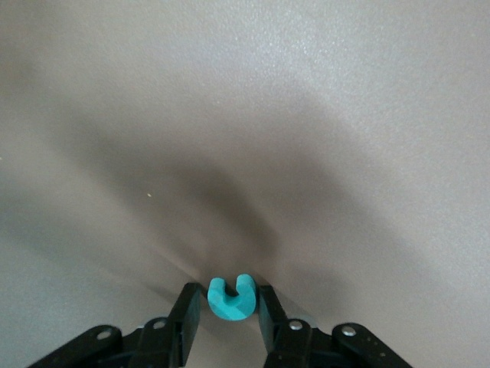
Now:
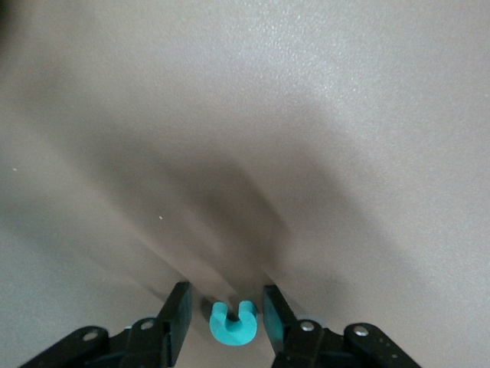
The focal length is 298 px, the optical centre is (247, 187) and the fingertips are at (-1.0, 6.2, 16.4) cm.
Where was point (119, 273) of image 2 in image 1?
[124, 271]
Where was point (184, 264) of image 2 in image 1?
[189, 262]
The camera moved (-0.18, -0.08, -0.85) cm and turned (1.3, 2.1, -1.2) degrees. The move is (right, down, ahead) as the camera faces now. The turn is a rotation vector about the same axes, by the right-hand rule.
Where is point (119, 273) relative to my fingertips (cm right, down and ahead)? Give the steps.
Match in image 1: (124, 271)
Lens distortion: small
Without the rotation = (124, 271) rotated by (-1.3, -2.1, 1.2) degrees = (108, 277)
Disparity in x = 108 − 119 = -11 px
Pixels from centre = 108 − 247 = -139 px
Depth = (focal length × move right − pixels from centre × move ahead) / disparity = (298 × (-0.18) − (-139) × (-0.85)) / (-11) = (-53.64 − 118.15) / (-11) = -171.79 / (-11) = 15.6 cm
Right of the camera = (x − centre x) × depth / focal length = (119 − 247) × 15.6 / 298 = -6.7 cm
Down from the camera = (y − centre y) × depth / focal length = (273 − 187) × 15.6 / 298 = 4.5 cm
Offset = (right, down, depth) − fingertips = (-6.7, 4.5, 15.6) − (-1.0, 6.2, 16.4) = (-5.7, -1.7, -0.8) cm
Would closing now pinch that exact spot? no
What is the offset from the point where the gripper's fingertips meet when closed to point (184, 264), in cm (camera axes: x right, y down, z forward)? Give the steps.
Match in image 1: (189, 262)
Lens distortion: small
Without the rotation = (189, 262) rotated by (-1.3, -2.1, 1.2) degrees = (176, 268)
Disparity in x = 176 − 184 = -8 px, too small to triangulate
Estimated depth ≈ 14.9 cm
Right of the camera = (x − centre x) × depth / focal length = (184 − 247) × 14.9 / 298 = -3.2 cm
Down from the camera = (y − centre y) × depth / focal length = (264 − 187) × 14.9 / 298 = 3.8 cm
Offset = (right, down, depth) − fingertips = (-3.2, 3.8, 14.9) − (-1.0, 6.2, 16.4) = (-2.2, -2.4, -1.5) cm
Would closing now pinch that exact spot? no
